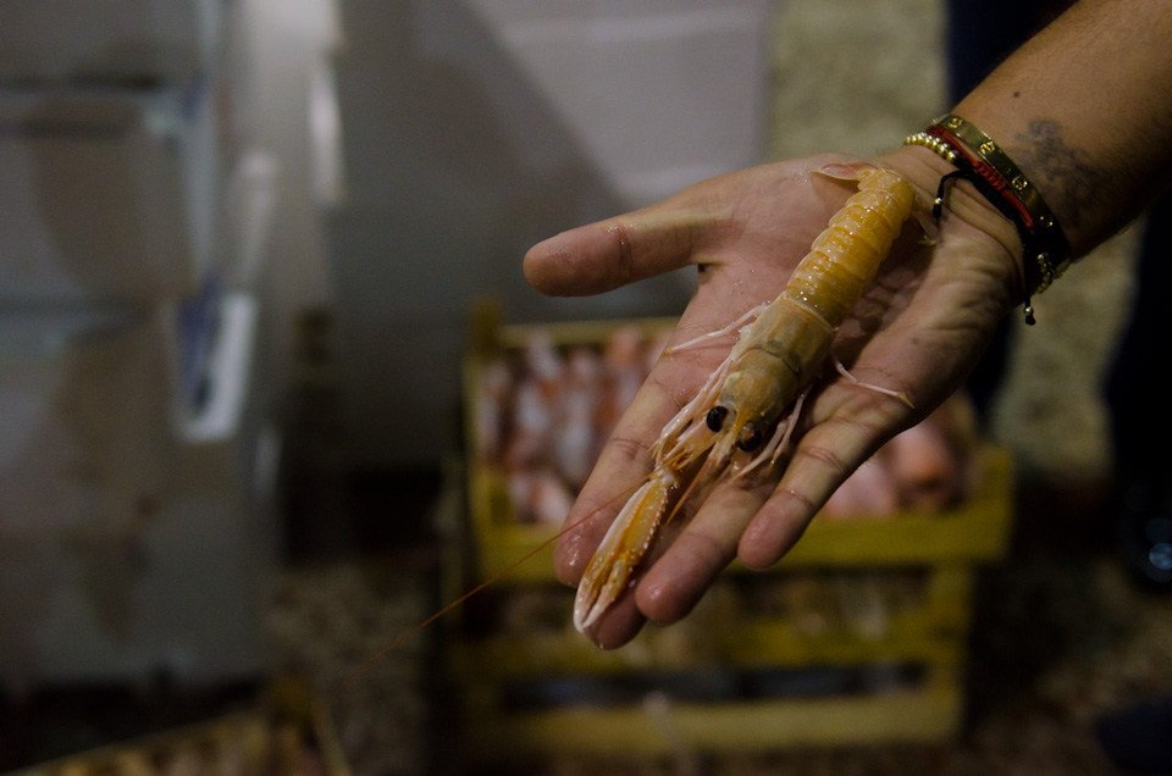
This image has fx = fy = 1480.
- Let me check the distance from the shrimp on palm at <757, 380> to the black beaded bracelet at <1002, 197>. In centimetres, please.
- 10.0 cm
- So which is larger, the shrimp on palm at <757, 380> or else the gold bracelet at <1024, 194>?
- the shrimp on palm
